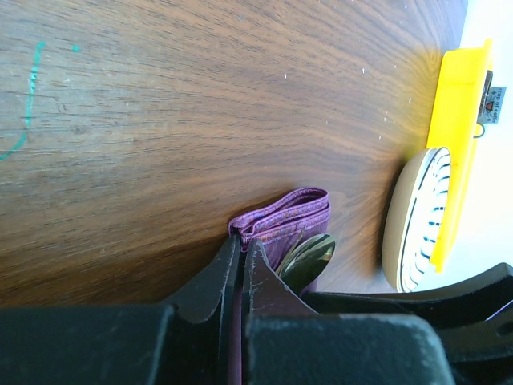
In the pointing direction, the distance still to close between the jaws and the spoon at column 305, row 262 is 0.3 in.
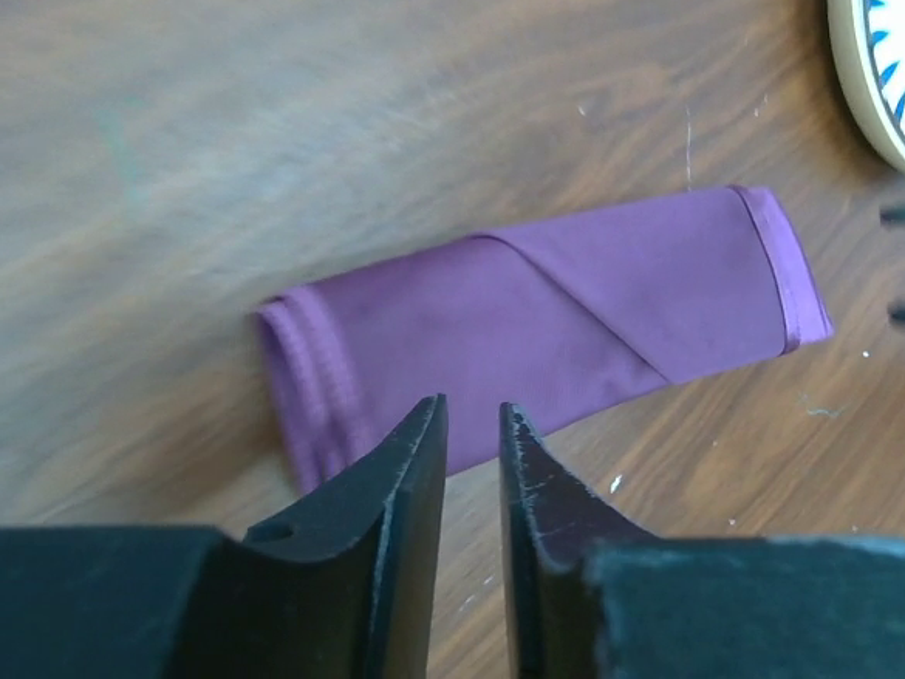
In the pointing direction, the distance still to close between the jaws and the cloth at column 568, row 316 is 2.9 in.
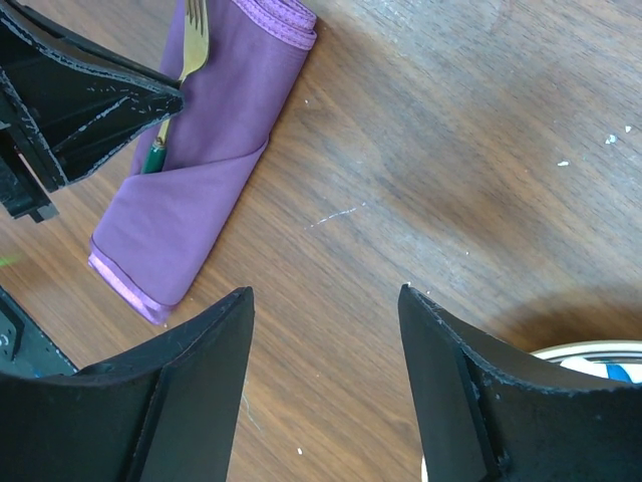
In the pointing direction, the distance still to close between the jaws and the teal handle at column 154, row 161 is 5.1 in.
